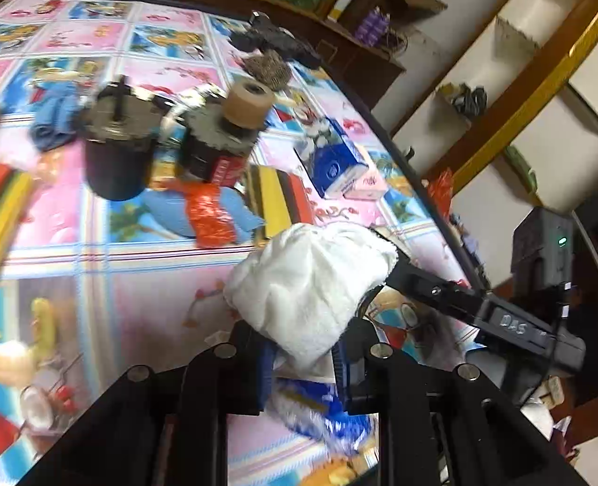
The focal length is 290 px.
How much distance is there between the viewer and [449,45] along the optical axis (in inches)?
46.05

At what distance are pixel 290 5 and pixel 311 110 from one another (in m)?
1.112

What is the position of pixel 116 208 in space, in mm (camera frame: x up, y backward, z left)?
(22, -174, 128)

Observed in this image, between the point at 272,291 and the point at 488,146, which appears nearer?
the point at 272,291

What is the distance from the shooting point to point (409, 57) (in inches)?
54.32

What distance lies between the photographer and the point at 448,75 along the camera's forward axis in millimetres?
1016

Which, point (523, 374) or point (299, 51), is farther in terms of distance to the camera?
point (299, 51)

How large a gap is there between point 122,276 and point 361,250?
14.3 cm

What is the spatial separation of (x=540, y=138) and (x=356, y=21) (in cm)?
111.2

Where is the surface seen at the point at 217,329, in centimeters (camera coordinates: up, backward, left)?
(-5.4, -16.9, 5.0)

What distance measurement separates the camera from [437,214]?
0.395m

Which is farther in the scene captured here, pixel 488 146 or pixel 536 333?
pixel 488 146

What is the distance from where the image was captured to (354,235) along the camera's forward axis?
10.0cm

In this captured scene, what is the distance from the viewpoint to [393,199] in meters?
0.348

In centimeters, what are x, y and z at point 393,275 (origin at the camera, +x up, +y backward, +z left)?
(-2.0, -17.0, -5.7)

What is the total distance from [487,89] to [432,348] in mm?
1345

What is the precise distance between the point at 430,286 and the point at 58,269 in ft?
0.732

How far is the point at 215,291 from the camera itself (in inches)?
7.18

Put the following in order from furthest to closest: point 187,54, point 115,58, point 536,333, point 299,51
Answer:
point 299,51 > point 187,54 > point 115,58 > point 536,333

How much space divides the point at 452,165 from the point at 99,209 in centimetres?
134.3

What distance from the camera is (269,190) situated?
230mm

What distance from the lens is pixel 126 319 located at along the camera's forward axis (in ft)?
0.469

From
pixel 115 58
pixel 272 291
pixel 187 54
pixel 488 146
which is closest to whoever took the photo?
pixel 272 291
